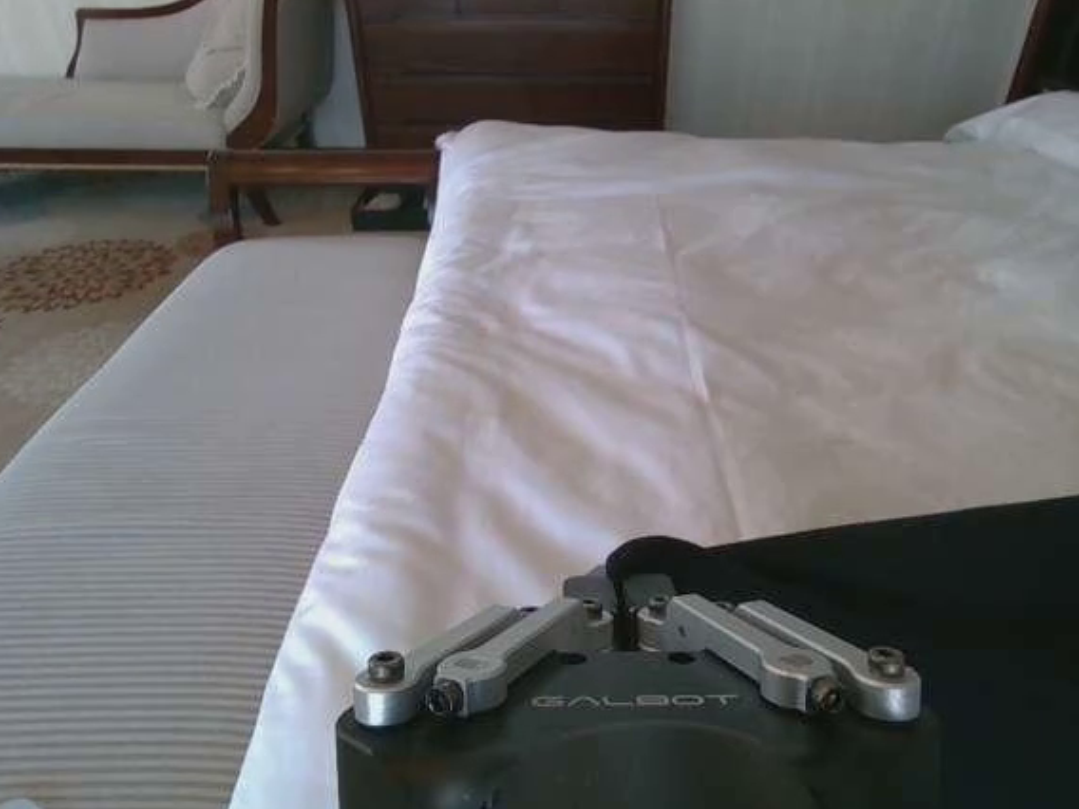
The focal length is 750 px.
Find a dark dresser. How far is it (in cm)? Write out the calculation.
Pixel: (549, 37)
Edges: (356, 49), (667, 49)
Size in the image = 667 - 356 = 311 px
Actual size: about 111.7 cm
Depth = focal length * actual size / size in the image = 750 * 111.7 / 311 = 269.4 cm
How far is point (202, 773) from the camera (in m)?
0.560
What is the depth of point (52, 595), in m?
0.701
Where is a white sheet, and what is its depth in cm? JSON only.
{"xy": [709, 340], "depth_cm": 75.1}
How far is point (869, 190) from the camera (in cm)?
114.9
